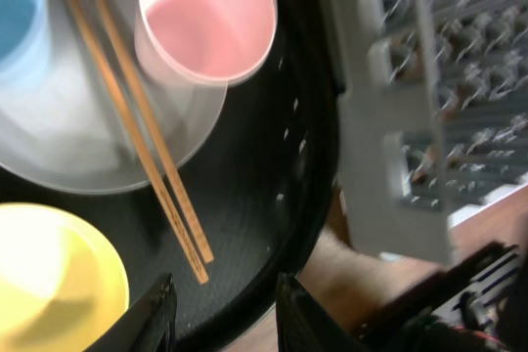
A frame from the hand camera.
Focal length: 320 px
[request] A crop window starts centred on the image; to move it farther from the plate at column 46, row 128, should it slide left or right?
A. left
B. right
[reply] B
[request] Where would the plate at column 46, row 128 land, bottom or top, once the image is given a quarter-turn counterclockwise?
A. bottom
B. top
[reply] A
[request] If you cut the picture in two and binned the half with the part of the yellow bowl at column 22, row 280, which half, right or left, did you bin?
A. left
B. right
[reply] A
